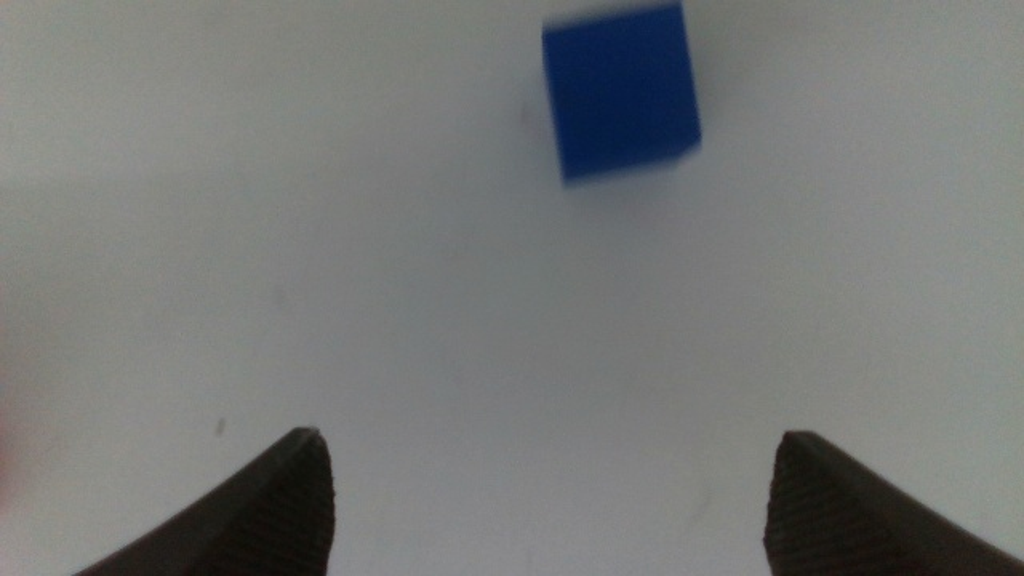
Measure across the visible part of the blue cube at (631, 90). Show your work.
Real size ≈ 5.0 cm
Edge pixels: (552, 103), (691, 81)
Size in the image = √((691 - 552)² + (103 - 81)²) = 141 px
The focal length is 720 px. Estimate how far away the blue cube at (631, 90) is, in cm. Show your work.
Depth = focal length · real size / size in the image = 720 · 5.0 / 141 = 25.5 cm
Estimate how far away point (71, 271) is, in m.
0.33
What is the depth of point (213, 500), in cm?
9.2
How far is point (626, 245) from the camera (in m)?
0.31
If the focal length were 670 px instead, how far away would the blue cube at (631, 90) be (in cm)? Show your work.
Depth = focal length · real size / size in the image = 670 · 5.0 / 141 = 23.8 cm
